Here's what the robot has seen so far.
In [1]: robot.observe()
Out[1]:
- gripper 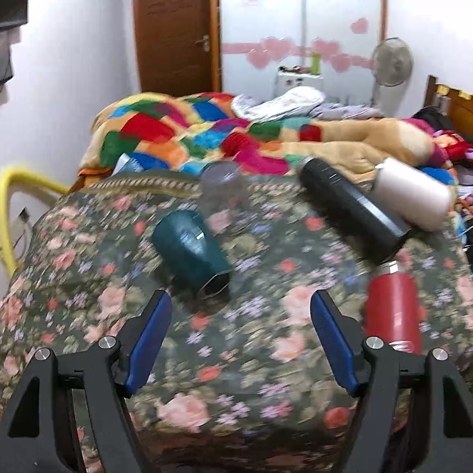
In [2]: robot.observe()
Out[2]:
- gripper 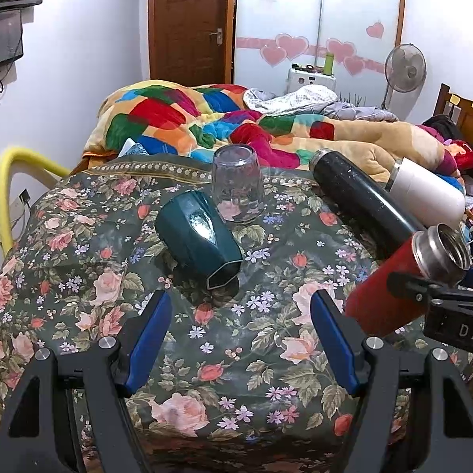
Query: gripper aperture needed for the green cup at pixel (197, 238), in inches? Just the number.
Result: 2.3
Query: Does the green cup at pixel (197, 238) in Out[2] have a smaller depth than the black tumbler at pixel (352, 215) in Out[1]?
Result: yes
